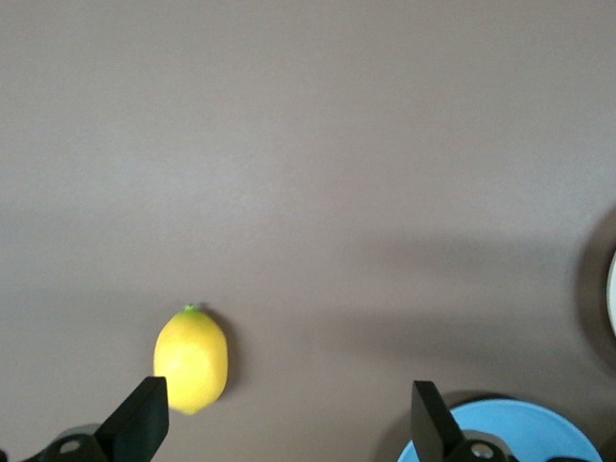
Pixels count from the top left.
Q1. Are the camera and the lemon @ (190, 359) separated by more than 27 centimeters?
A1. yes

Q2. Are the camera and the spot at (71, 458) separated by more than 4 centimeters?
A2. yes

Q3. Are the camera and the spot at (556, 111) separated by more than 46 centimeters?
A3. no

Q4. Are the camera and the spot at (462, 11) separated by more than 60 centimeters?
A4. no

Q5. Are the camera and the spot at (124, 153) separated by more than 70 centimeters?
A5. no

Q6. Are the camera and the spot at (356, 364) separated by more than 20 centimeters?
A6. yes

